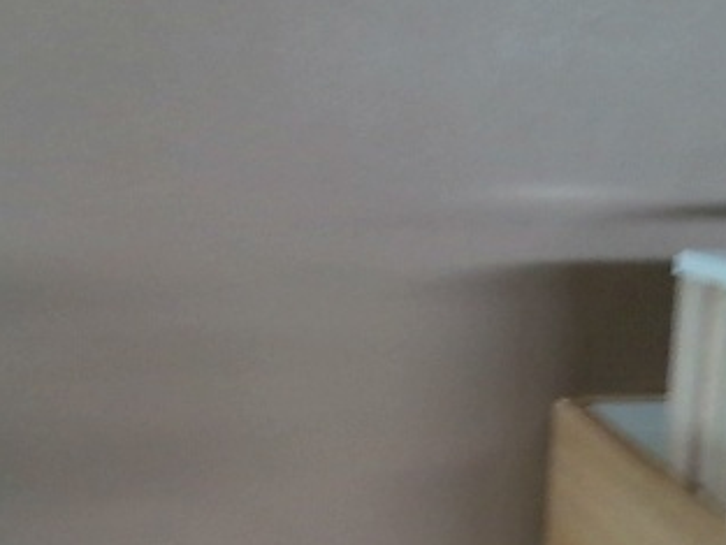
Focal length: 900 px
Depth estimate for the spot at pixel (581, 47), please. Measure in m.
The image puts the spot at pixel (581, 47) at a depth of 0.501 m.

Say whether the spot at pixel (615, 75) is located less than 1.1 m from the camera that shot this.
Yes

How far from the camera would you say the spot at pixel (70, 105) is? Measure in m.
Measured from the camera, the spot at pixel (70, 105) is 0.468 m away.

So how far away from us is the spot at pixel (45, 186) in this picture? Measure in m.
In this image, the depth of the spot at pixel (45, 186) is roughly 0.473 m.

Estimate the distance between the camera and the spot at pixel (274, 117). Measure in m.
The range from the camera to the spot at pixel (274, 117) is 0.484 m.

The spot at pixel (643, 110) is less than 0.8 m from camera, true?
Yes

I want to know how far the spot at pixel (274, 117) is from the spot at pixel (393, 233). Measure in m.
Measured point to point, the spot at pixel (274, 117) and the spot at pixel (393, 233) are 0.090 m apart.

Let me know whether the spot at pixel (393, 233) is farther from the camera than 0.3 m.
Yes

